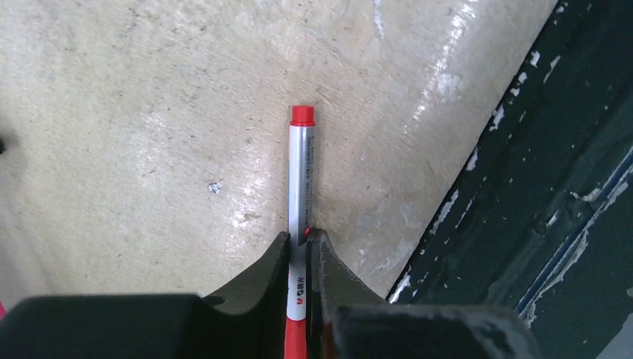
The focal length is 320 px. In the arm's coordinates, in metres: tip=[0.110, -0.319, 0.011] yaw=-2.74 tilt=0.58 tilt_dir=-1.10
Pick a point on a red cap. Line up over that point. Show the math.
Red cap: at (301, 120)
Where the gripper would land: (304, 233)
Error right in the image ≈ -0.001 m
Error up in the image ≈ 0.052 m
Image right, in the arm's axes = (cos(yaw), sin(yaw)) = (cos(-2.74), sin(-2.74)) = (-0.920, -0.391)
Image up, in the arm's axes = (-sin(yaw), cos(yaw)) = (0.391, -0.920)
Move = error right * image right + error up * image up = -0.001 * (-0.920, -0.391) + 0.052 * (0.391, -0.920) = (0.021, -0.047) m
Goal = tip + move = (0.110, -0.319) + (0.021, -0.047) = (0.131, -0.366) m
Length of the move = sqrt(0.021^2 + (-0.047)^2) = 0.051 m
Lined up before the move (within 0.02 m)? 0.051 >= 0.02, so no
